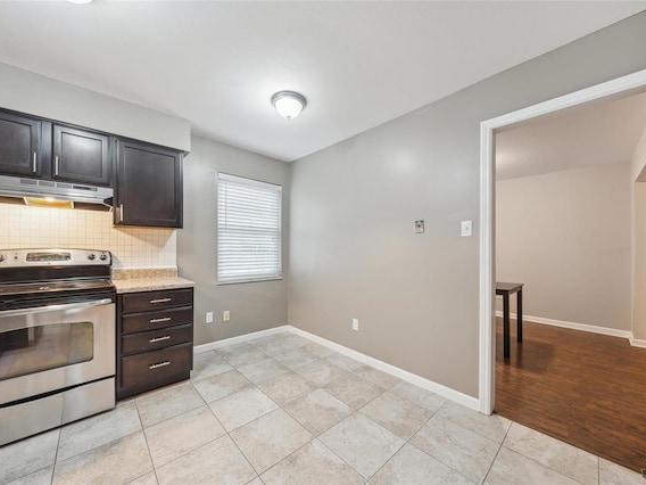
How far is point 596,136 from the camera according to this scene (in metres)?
3.06

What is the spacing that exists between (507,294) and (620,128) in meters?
2.07

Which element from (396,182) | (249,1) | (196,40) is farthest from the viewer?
(396,182)

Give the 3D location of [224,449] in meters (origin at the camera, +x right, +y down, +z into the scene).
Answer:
(-0.61, 1.28, 1.66)

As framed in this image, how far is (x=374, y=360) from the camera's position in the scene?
113 inches

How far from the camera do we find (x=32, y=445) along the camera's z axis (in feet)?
5.51

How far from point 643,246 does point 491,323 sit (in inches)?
137

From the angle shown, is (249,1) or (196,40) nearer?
(249,1)

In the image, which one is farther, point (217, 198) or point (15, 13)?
point (217, 198)

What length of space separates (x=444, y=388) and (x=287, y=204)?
9.79ft

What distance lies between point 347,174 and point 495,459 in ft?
8.95

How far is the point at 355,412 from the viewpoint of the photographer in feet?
6.74

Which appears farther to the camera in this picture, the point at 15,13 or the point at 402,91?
the point at 402,91

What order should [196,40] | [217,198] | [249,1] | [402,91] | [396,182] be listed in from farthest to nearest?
[217,198], [396,182], [402,91], [196,40], [249,1]

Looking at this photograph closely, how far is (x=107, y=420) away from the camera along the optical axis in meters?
1.93

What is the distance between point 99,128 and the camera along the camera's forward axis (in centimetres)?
228

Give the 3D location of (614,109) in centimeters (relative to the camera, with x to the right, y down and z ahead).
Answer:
(265, -120, 247)

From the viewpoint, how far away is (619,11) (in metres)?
1.49

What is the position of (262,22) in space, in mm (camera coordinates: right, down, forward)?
(-353, -1277, 1561)

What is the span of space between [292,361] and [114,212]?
2.28 meters

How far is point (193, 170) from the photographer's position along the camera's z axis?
3133 mm

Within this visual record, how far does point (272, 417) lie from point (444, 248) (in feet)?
6.25

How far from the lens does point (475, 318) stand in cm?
212
